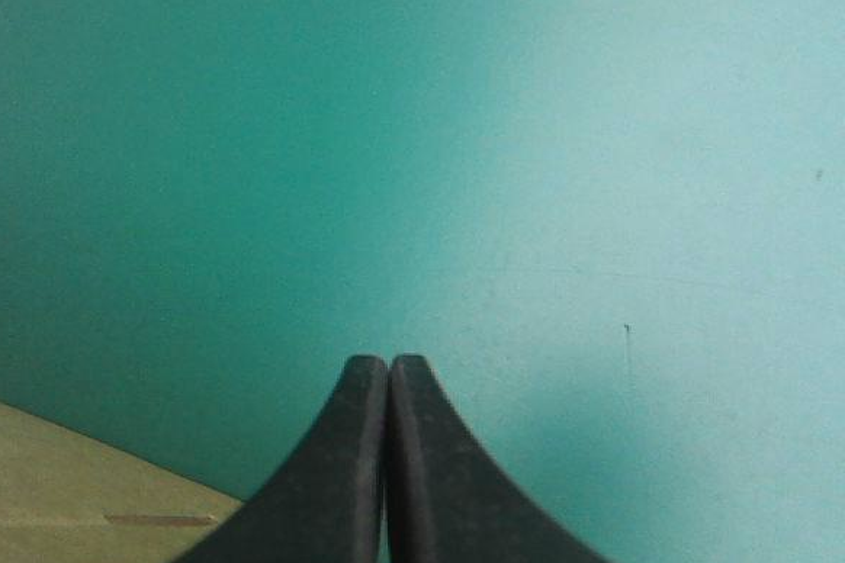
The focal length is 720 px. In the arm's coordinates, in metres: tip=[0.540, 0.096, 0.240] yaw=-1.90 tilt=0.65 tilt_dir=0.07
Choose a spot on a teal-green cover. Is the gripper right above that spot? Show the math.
Teal-green cover: at (526, 122)
Spot straight below the gripper: (500, 399)
Gap right in the picture ≈ 0.012 m
Gap up in the picture ≈ 0.112 m
Picture right, in the arm's axes = (cos(yaw), sin(yaw)) = (cos(-1.90), sin(-1.90)) = (-0.323, -0.946)
Picture up, in the arm's axes = (-sin(yaw), cos(yaw)) = (0.946, -0.323)
Move = gap right * picture right + gap up * picture up = 0.012 * (-0.323, -0.946) + 0.112 * (0.946, -0.323) = (0.102, -0.048) m
Goal = tip + move = (0.540, 0.096) + (0.102, -0.048) = (0.642, 0.048) m
Length of the move = sqrt(0.102^2 + (-0.048)^2) = 0.113 m
Lined up (within 0.02 m)? 0.113 >= 0.02, so no
